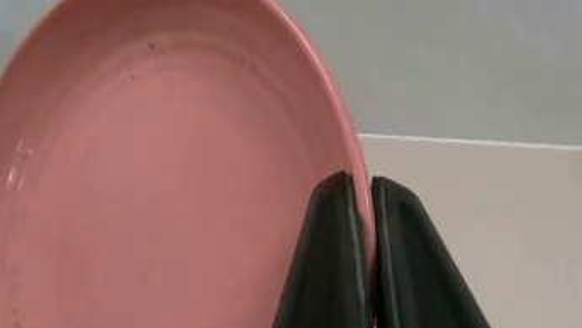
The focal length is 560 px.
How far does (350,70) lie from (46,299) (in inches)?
23.16

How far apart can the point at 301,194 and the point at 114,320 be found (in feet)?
0.27

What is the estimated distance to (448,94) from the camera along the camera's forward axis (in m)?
0.70

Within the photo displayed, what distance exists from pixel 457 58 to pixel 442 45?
0.03 meters

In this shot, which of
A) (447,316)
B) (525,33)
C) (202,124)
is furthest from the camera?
(525,33)

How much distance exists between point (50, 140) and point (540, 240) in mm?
540

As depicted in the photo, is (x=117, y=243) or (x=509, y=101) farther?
(x=509, y=101)

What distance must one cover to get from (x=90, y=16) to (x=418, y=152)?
62.9 centimetres

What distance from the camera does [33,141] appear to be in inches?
7.85

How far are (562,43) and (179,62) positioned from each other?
558mm

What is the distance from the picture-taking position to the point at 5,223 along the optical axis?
20.4cm

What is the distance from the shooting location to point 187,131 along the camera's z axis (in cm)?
17.3

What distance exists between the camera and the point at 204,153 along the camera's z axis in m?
0.17

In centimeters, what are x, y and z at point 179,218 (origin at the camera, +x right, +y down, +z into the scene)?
(-3.4, 1.7, 17.2)

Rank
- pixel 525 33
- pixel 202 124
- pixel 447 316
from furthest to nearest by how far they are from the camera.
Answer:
pixel 525 33 > pixel 202 124 > pixel 447 316

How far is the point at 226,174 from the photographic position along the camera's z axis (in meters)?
0.16

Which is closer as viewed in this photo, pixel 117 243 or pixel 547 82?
pixel 117 243

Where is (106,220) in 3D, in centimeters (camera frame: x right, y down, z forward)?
(-6.1, 1.9, 18.7)

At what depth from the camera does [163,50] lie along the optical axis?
0.18 metres

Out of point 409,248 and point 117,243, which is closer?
point 409,248

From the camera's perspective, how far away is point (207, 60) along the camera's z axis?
0.17 metres

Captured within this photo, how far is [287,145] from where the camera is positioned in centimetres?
15.0

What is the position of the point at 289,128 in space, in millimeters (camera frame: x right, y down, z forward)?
(0, -9, 149)
